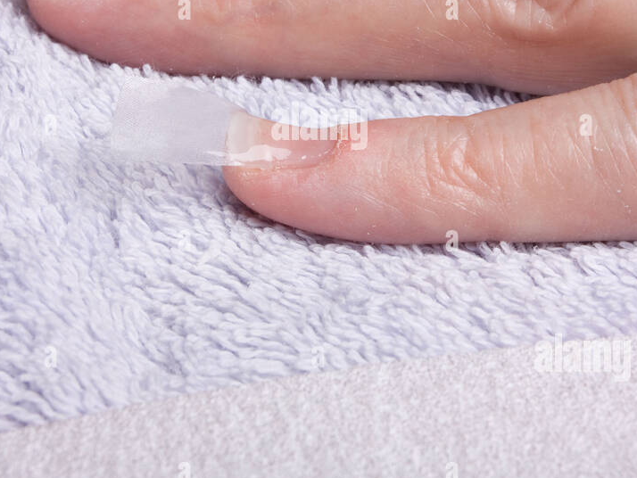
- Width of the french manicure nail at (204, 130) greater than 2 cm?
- No.
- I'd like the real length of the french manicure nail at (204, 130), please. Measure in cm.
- Somewhere around 2.7 cm.
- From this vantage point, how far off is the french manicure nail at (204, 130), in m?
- The french manicure nail at (204, 130) sits about 0.177 m away.
